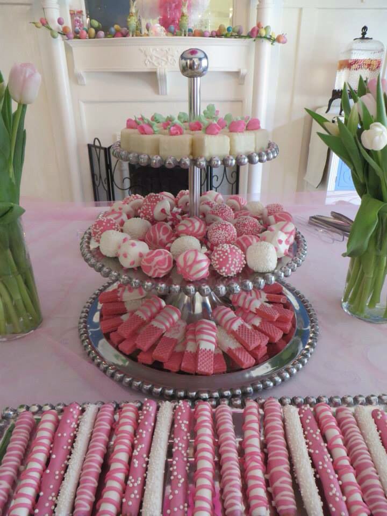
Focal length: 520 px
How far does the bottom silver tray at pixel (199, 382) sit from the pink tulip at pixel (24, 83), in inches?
19.5 inches
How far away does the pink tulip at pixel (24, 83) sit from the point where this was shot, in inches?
29.1 inches
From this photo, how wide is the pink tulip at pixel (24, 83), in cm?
4.5 centimeters
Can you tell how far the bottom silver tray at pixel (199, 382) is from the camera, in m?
0.757 meters
